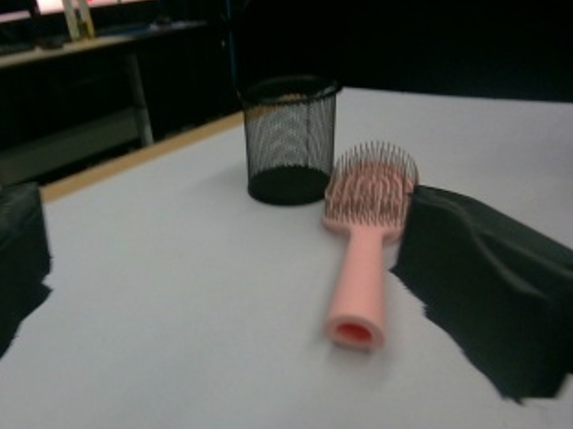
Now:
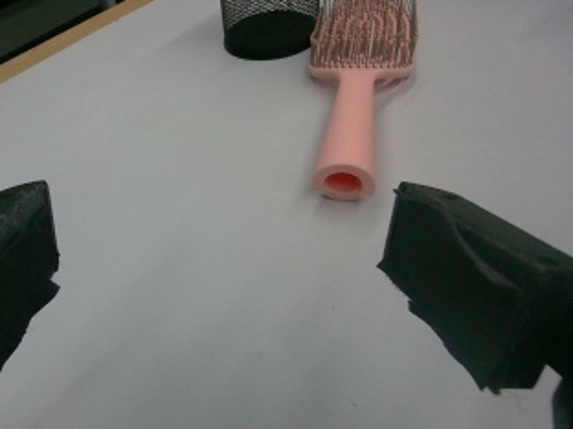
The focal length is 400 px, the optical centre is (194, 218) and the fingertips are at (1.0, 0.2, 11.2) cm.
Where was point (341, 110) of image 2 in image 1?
[352, 263]
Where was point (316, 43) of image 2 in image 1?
[330, 197]
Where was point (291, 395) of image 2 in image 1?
out of view
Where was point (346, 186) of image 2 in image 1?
[356, 336]
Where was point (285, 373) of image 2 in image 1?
out of view
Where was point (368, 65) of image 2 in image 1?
[376, 222]
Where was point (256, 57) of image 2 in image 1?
[275, 203]
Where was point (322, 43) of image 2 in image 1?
[335, 197]
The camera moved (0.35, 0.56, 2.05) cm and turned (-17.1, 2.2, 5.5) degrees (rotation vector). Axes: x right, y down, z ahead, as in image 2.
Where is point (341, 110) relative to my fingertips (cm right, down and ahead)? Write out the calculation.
Match in image 1: (352, 263)
Lens distortion: small
Without the rotation = (352, 263) rotated by (17.1, -2.2, -5.5) degrees = (335, 128)
Shift in y = 128 - 110 = 18 px
Pixels from centre = 128 - 218 = -90 px
Depth = (focal length * move down - pixels from centre * move ahead) / shift = (400 * 0.56 - (-90) * 2.05) / 18 = (224 - (-184.5)) / 18 = 408.5 / 18 = 22.7 cm
Right of the camera = (x - centre x) * depth / focal length = (341 - 194) * 22.7 / 400 = 8.3 cm
Down from the camera = (y - centre y) * depth / focal length = (110 - 218) * 22.7 / 400 = -6.1 cm
From the fingertips = (right, down, depth) - fingertips = (8.3, -6.1, 22.7) - (1.0, 0.2, 11.2) = (7.3, -6.3, 11.5) cm
Between the fingers? no
